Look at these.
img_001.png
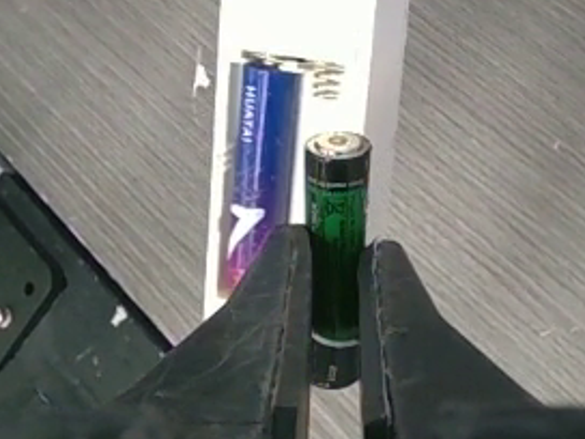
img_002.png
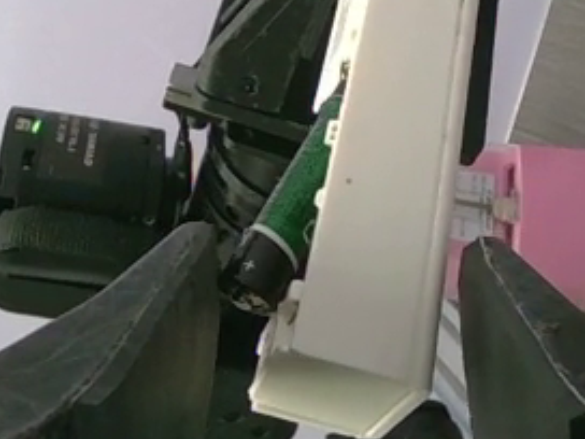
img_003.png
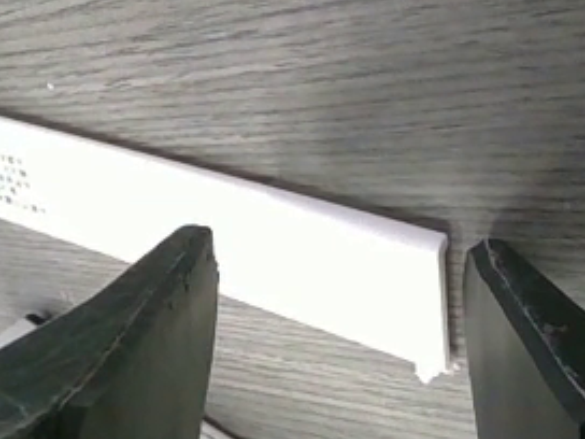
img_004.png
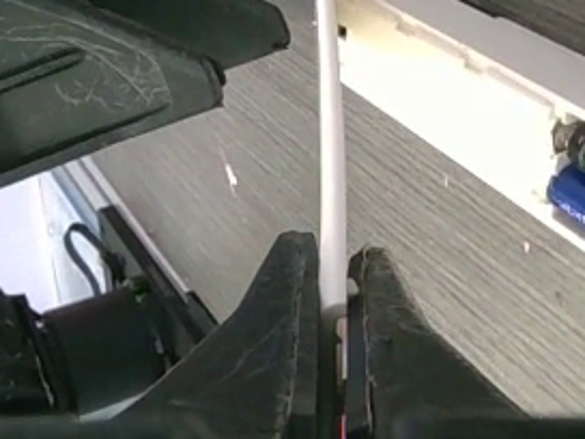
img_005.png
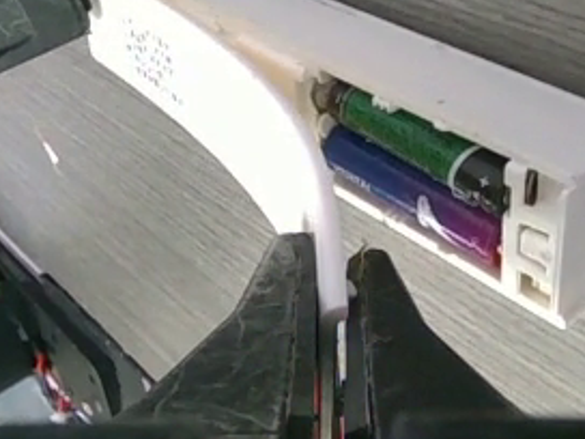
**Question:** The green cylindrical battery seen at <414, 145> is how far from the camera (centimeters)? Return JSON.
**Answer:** {"value_cm": 15.1}

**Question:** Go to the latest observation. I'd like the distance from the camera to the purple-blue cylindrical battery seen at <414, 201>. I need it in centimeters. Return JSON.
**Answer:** {"value_cm": 15.4}

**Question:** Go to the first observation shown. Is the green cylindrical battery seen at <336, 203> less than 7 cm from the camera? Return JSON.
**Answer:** {"value": false}

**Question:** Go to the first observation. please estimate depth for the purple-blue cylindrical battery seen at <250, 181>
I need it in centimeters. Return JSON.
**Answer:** {"value_cm": 16.9}

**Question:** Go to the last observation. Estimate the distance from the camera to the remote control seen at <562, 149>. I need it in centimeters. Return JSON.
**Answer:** {"value_cm": 13.5}

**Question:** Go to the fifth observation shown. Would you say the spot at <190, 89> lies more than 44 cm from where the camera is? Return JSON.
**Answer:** {"value": false}

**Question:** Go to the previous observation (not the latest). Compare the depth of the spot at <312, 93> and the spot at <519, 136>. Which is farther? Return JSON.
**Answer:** {"value": "spot at <312, 93>"}

